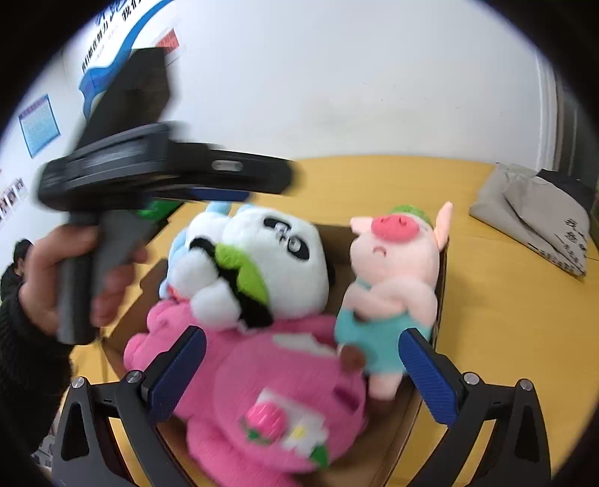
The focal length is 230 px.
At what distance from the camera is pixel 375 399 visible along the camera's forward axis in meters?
0.187

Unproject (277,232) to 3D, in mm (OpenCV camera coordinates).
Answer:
(-28, -30, 272)

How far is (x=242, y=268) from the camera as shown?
0.237m

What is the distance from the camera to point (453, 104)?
1.521 feet

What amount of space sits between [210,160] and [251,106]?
2.838 feet

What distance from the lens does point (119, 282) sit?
10.1cm

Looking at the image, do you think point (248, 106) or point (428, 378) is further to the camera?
point (248, 106)

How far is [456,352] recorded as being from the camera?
23.4 cm

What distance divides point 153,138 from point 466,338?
0.367 metres

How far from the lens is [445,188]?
49.0 cm

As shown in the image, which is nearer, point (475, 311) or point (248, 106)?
point (475, 311)

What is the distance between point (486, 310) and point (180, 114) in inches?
51.34

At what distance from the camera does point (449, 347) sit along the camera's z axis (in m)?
0.243

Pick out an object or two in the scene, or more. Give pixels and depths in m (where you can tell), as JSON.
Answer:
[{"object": "cardboard box", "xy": [389, 450]}, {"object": "big pink plush", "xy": [262, 382], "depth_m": 0.170}, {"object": "panda plush", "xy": [277, 262], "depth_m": 0.256}]

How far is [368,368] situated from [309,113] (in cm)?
78.4

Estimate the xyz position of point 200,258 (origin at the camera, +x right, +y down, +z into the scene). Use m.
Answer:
(-0.104, 0.001, 0.224)

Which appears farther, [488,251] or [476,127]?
[476,127]

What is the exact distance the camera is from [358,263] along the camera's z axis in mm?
208
